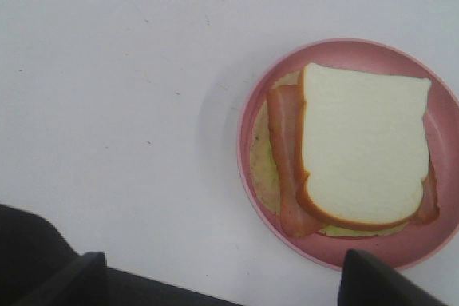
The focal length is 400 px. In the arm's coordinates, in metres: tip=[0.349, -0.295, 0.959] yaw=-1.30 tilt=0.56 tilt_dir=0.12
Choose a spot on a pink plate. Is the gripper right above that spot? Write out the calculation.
Pink plate: at (450, 137)
Spot straight below the gripper: (194, 261)
Gap right in the image ≈ 0.227 m
Gap up in the image ≈ 0.109 m
Image right, in the arm's axes = (cos(yaw), sin(yaw)) = (cos(-1.30), sin(-1.30)) = (0.267, -0.964)
Image up, in the arm's axes = (-sin(yaw), cos(yaw)) = (0.964, 0.267)
Move = gap right × image right + gap up × image up = 0.227 × (0.267, -0.964) + 0.109 × (0.964, 0.267) = (0.166, -0.190) m
Goal = tip + move = (0.349, -0.295) + (0.166, -0.190) = (0.515, -0.485) m
Length of the move = √(0.166² + (-0.190)²) = 0.252 m
Lined up (within 0.02 m)? 0.252 ≥ 0.02, so no
